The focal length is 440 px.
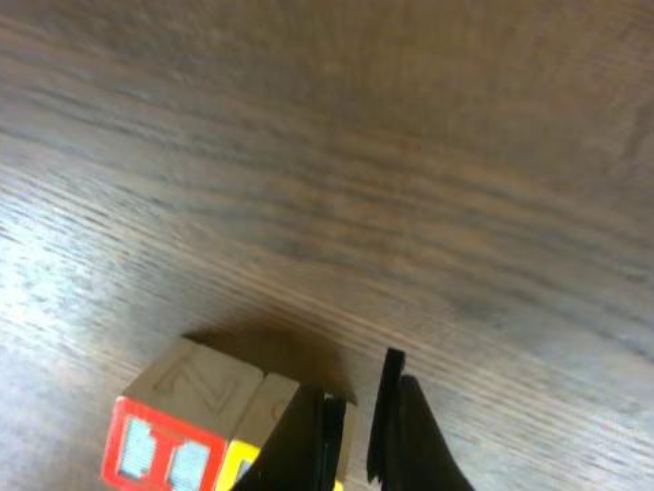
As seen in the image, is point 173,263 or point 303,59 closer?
point 303,59

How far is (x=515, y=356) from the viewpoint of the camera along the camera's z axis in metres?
0.12

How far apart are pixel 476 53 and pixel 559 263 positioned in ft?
0.18

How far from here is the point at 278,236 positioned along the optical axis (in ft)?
0.39

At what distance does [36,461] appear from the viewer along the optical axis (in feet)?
0.54

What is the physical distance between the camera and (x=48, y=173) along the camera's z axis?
0.13 metres

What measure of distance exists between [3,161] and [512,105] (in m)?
0.14

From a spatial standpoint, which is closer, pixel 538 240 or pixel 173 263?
pixel 538 240

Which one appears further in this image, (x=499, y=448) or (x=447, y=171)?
(x=499, y=448)

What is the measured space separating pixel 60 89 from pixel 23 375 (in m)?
0.10

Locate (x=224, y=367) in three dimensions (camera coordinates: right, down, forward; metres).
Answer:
(-0.030, 0.036, 0.130)

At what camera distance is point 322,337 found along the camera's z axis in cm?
12.7

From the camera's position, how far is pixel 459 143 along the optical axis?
10.4cm

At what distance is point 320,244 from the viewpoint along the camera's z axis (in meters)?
0.12

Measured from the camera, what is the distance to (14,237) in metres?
0.14

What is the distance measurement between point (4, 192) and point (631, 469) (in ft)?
0.65

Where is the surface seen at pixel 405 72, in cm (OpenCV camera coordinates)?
(1.8, -4.0, 10.2)

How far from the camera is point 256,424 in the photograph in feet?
0.37

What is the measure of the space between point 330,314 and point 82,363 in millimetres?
87

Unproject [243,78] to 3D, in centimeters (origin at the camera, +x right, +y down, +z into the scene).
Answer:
(-2.1, -4.1, 10.9)

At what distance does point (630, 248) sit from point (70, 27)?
0.491ft
